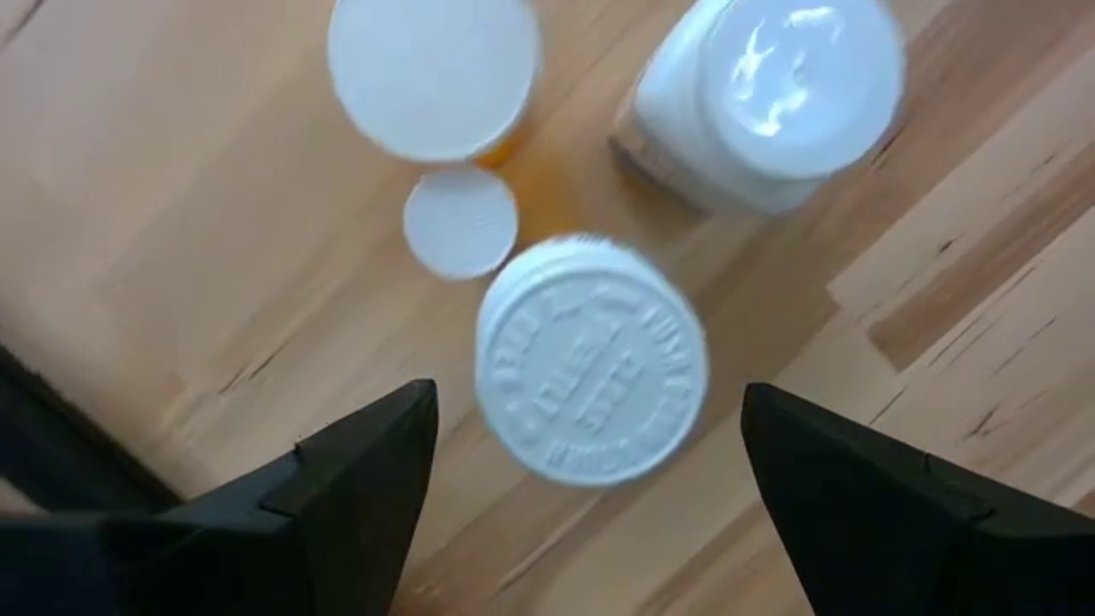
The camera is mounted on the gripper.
Q: Tell me how wide the small white cap is. Give it in inches. Digits only.
A: 1.1
Q: the depth at the white-capped bottle at (589, 380), in inches? Digits only.
A: 4.0
Q: depth of the white bottle at (779, 94)
Give it in inches. Digits only.
A: 4.3
Q: Let me know the depth of the small white cap. Give it in inches. Digits only.
A: 5.4
